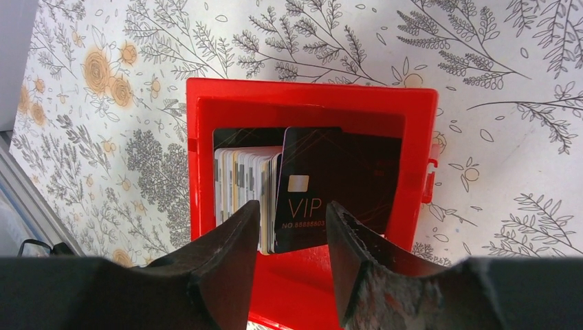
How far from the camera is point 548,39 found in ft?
0.479

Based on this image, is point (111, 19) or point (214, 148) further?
point (111, 19)

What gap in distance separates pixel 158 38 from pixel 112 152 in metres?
0.139

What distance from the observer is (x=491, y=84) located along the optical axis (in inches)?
6.28

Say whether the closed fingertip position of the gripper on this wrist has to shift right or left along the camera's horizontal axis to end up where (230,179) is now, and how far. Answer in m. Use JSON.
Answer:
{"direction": "left", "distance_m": 0.033}

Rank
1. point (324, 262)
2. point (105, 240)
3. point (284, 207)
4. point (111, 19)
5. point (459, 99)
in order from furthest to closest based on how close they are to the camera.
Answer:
point (105, 240) → point (111, 19) → point (324, 262) → point (459, 99) → point (284, 207)

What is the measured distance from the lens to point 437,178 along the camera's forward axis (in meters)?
0.181

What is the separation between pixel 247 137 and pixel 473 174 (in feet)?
0.435

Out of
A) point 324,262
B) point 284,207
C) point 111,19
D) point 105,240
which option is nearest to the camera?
point 284,207

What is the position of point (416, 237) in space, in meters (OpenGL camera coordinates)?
(0.080, -0.045, -0.193)

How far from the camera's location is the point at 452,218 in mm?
182

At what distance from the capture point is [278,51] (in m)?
0.211

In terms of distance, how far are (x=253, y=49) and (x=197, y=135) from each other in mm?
96

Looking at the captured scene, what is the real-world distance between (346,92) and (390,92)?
0.055 ft

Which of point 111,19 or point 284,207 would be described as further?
point 111,19

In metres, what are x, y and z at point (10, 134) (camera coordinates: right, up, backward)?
(-0.433, 0.052, -0.449)

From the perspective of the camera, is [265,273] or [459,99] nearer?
[459,99]

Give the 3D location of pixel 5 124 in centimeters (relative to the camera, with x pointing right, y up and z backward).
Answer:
(-43.1, 6.6, -44.0)

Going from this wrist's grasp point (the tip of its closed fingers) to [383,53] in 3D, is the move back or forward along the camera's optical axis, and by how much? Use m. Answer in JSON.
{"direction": "forward", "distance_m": 0.031}

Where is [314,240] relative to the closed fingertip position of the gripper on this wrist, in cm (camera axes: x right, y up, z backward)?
(1.1, -2.0, -0.6)

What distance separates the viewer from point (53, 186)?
391 mm

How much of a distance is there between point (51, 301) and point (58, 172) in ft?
1.466

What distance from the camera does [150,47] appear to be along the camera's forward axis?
0.265m

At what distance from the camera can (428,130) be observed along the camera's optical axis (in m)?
0.114

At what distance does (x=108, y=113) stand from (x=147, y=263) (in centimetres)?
16.8

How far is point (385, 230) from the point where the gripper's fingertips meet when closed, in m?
0.056

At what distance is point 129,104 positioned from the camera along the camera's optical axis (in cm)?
29.2
